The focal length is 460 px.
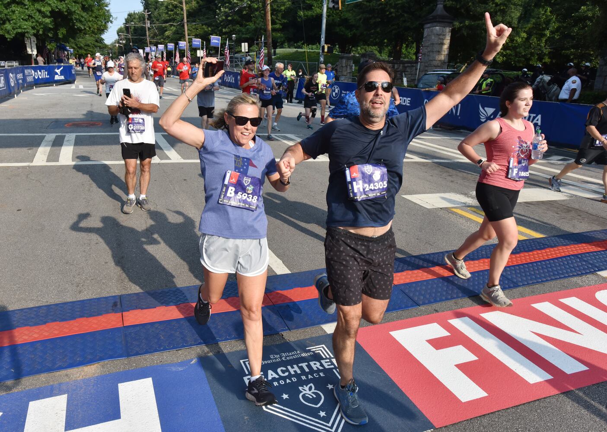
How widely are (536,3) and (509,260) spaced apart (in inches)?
935

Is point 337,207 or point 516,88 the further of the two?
point 516,88

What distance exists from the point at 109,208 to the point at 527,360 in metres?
5.50

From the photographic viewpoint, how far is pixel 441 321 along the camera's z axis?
4.00 metres

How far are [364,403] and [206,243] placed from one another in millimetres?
1461

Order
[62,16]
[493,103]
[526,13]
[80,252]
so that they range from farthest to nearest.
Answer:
[62,16], [526,13], [493,103], [80,252]

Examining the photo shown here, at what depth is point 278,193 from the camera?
307 inches

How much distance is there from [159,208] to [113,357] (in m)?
3.60

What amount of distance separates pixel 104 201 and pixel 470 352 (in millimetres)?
5489

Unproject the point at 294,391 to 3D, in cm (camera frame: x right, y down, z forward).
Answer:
(-6, 117, 304)

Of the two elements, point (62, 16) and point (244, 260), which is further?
point (62, 16)

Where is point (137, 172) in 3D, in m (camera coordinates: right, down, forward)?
(-3.01, -0.79, 8.28)

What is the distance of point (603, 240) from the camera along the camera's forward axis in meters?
6.21

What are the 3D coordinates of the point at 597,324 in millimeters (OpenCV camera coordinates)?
(2611, 966, 4059)

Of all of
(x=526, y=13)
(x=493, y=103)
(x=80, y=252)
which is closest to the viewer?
(x=80, y=252)

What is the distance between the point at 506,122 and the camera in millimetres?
4113

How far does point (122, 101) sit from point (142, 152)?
749 mm

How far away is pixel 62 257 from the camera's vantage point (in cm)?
491

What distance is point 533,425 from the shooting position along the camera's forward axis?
112 inches

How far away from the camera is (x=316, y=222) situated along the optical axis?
647 centimetres

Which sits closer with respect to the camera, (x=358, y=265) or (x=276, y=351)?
(x=358, y=265)

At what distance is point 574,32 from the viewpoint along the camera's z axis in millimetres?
28719

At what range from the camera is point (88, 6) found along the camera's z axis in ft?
127
